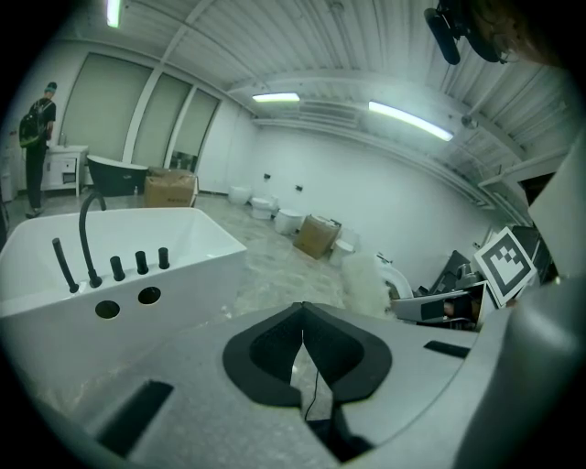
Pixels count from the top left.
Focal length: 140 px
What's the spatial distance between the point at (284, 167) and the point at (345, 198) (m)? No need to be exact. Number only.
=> 1.9
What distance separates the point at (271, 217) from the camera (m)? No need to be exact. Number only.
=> 3.8
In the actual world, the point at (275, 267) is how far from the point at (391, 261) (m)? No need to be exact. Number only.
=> 2.5
